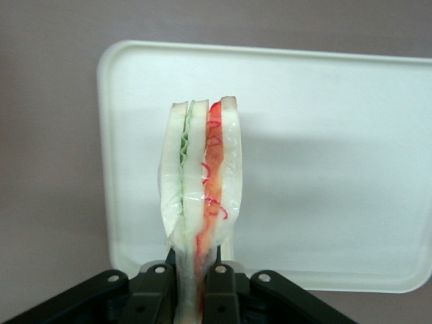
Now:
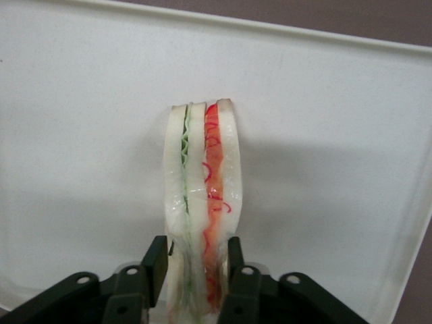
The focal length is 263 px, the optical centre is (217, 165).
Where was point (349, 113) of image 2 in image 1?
[391, 112]
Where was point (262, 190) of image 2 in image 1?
[325, 176]
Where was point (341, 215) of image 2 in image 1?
[387, 191]
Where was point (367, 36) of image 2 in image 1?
[405, 52]
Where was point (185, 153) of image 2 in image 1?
moved
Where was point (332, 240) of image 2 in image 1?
[380, 211]
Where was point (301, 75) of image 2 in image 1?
[354, 86]
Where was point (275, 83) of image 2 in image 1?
[334, 94]
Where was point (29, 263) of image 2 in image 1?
[143, 245]
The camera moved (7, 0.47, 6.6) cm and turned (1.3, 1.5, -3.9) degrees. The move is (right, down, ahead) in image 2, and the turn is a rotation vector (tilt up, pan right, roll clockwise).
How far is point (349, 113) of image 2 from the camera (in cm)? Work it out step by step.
In image 1: (391, 112)
Lens distortion: small
Corrected for the turn = (391, 112) rotated by (-1.3, -1.5, 3.9) degrees = (384, 130)
Disparity in x = 384 - 349 = 35 px
Pixels from centre = 384 - 217 = 167 px
Depth = (focal length * move right - pixels from centre * move ahead) / disparity = (263 * 7 - 167 * 6.6) / 35 = (1841 - 1102.2) / 35 = 738.8 / 35 = 21.1 cm
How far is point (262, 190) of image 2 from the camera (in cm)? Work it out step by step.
In image 1: (325, 176)
Lens distortion: small
Corrected for the turn = (325, 176) rotated by (-1.3, -1.5, 3.9) degrees = (316, 189)
Disparity in x = 316 - 262 = 54 px
Pixels from centre = 316 - 217 = 99 px
Depth = (focal length * move right - pixels from centre * move ahead) / disparity = (263 * 7 - 99 * 6.6) / 54 = (1841 - 653.4) / 54 = 1187.6 / 54 = 22.0 cm
